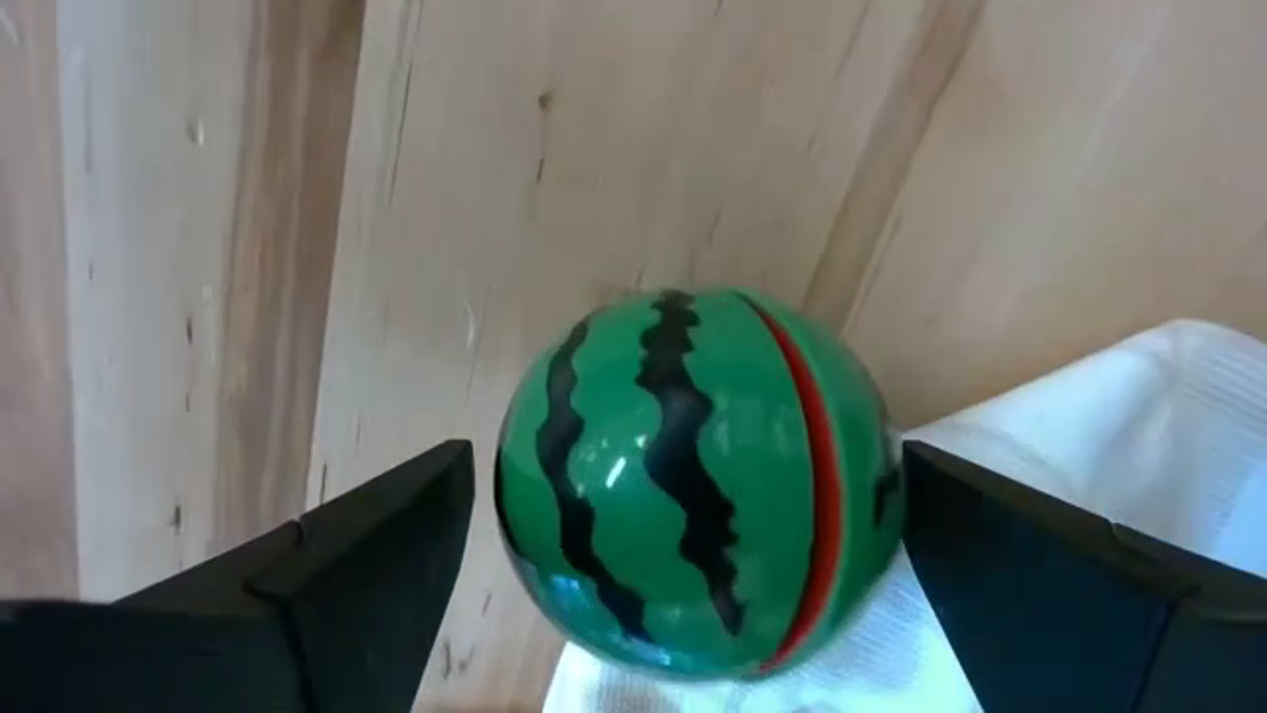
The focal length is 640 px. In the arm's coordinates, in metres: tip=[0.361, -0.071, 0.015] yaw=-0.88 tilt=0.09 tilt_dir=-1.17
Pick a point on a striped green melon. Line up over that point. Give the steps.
Striped green melon: pixel (693, 486)
Going straight down, the gripper lands at: (697, 473)
Gap right in the image ~ -0.006 m
Gap up in the image ~ 0.015 m, after correcting for the viewing angle (in raw pixels, the point is below the landing spot)
Image right, in the arm's axes = (cos(yaw), sin(yaw)) = (cos(-0.88), sin(-0.88)) = (0.637, -0.771)
Image up, in the arm's axes = (-sin(yaw), cos(yaw)) = (0.771, 0.637)
Move = gap right * image right + gap up * image up = -0.006 * (0.637, -0.771) + 0.015 * (0.771, 0.637) = (0.008, 0.014) m
New position = tip + move = (0.361, -0.071) + (0.008, 0.014) = (0.369, -0.057) m
Length of the move = sqrt(0.008**2 + 0.014**2) = 0.016 m
Lined up before moving (within 0.02 m)? 0.016 < 0.02, so yes
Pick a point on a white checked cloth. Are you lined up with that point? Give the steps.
White checked cloth: pixel (1121, 405)
Going straight down, the gripper lands at: (697, 473)
Gap right in the image ~ 0.085 m
Gap up in the image ~ 0.004 m
Image right, in the arm's axes = (cos(yaw), sin(yaw)) = (cos(-0.88), sin(-0.88)) = (0.637, -0.771)
Image up, in the arm's axes = (-sin(yaw), cos(yaw)) = (0.771, 0.637)
Move = gap right * image right + gap up * image up = 0.085 * (0.637, -0.771) + 0.004 * (0.771, 0.637) = (0.057, -0.063) m
New position = tip + move = (0.361, -0.071) + (0.057, -0.063) = (0.418, -0.134) m
Length of the move = sqrt(0.057**2 + (-0.063)**2) = 0.085 m
Lined up (within 0.02 m)? 0.085 >= 0.02, so no
